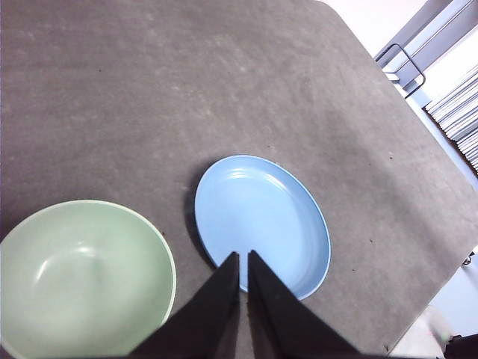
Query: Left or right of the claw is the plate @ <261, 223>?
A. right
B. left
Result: A
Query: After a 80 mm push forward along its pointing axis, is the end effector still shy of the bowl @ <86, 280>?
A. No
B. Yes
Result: B
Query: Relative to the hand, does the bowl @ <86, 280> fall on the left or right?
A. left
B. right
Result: A
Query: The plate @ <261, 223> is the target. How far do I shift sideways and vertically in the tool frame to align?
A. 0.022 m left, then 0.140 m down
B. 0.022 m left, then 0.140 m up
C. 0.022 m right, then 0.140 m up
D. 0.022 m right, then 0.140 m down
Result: D
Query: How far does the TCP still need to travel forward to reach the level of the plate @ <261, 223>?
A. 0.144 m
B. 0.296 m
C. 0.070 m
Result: B
